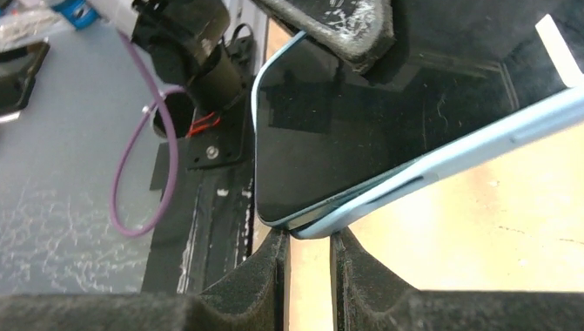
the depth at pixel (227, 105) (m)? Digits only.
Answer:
0.454
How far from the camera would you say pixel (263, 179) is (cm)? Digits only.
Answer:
12.9
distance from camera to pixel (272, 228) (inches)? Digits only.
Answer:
4.9
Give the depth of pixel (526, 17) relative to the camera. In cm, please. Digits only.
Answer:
8.0
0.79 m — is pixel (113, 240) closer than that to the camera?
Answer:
Yes.
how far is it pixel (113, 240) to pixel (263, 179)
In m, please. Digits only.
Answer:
0.351
